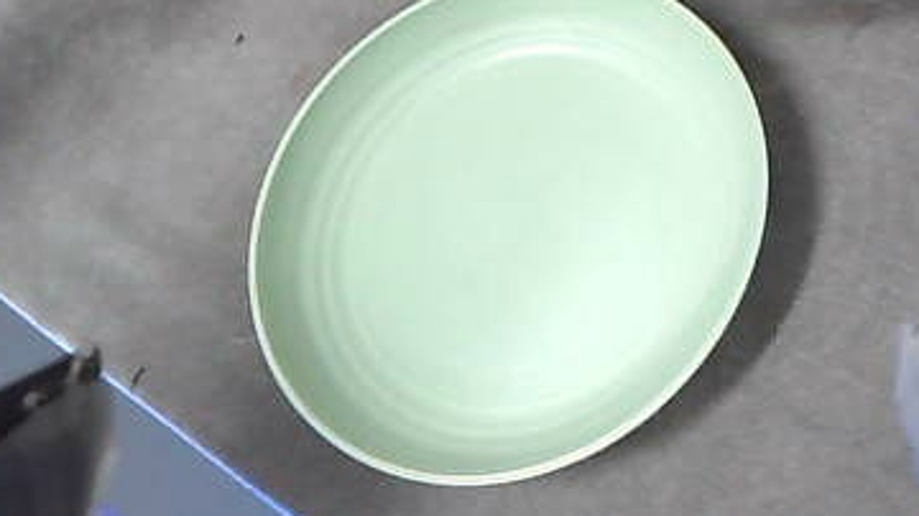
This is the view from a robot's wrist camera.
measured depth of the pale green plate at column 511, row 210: 431mm.
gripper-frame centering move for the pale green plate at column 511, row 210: 2mm to the left, then 102mm down.
